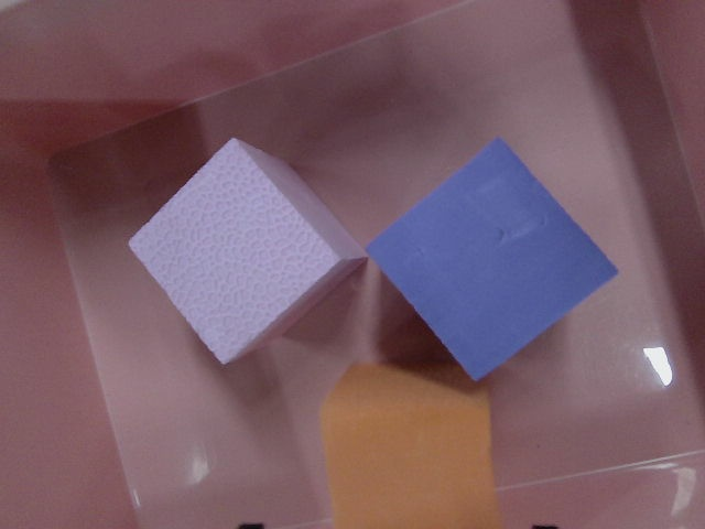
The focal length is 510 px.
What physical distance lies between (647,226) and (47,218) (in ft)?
0.979

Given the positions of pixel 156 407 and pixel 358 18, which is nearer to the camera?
pixel 358 18

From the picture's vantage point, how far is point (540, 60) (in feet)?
0.753

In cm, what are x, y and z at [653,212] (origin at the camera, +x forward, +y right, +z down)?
(22.3, 13.2, -2.2)

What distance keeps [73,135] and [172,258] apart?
121mm

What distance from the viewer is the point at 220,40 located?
0.217 meters

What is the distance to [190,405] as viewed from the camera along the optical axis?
26.8 centimetres

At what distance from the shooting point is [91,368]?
0.903 ft

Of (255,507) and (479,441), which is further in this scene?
(255,507)

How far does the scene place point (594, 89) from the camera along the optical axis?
0.741 feet

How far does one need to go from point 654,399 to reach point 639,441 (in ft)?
0.066

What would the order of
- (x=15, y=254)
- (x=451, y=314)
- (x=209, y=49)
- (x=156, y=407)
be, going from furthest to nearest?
1. (x=156, y=407)
2. (x=15, y=254)
3. (x=209, y=49)
4. (x=451, y=314)

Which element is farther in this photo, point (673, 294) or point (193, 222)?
point (673, 294)

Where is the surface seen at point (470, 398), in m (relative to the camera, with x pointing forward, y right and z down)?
(0.191, 0.044, 0.051)

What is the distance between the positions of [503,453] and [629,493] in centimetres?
5.3

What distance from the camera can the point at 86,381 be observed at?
0.884 ft

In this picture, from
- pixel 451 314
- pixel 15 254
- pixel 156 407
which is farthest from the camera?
pixel 156 407

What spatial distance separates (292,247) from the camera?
18.7 cm

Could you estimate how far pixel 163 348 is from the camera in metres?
0.270

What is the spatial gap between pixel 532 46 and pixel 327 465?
20.1 centimetres

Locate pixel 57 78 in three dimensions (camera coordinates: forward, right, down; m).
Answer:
(0.213, -0.124, -0.077)

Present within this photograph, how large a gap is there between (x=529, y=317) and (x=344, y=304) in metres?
0.100

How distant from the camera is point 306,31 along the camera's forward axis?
22.7 centimetres
